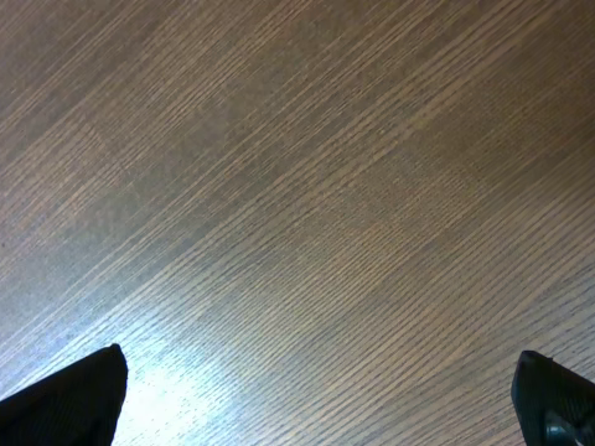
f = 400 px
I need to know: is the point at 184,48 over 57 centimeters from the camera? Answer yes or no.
No.
